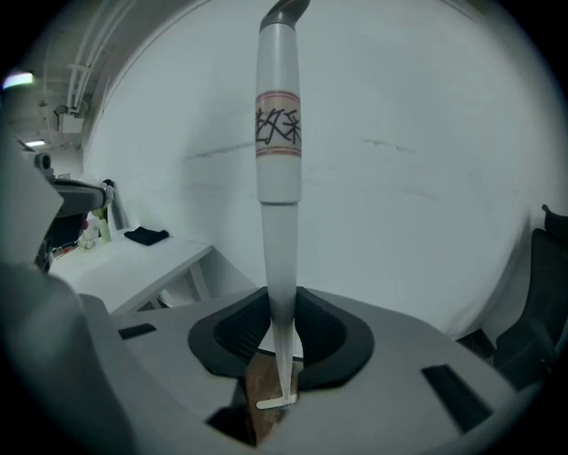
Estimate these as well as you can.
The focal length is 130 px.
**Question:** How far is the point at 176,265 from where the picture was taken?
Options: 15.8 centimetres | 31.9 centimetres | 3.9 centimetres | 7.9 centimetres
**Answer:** 31.9 centimetres

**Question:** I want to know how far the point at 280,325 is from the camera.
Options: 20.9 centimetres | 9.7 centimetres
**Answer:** 9.7 centimetres

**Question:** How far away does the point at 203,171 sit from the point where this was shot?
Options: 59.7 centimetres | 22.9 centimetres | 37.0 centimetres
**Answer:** 37.0 centimetres

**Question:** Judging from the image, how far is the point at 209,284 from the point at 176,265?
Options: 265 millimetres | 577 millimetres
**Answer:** 265 millimetres

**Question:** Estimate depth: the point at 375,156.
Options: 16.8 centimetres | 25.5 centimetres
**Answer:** 25.5 centimetres

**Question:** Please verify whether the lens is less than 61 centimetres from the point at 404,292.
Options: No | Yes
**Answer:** Yes

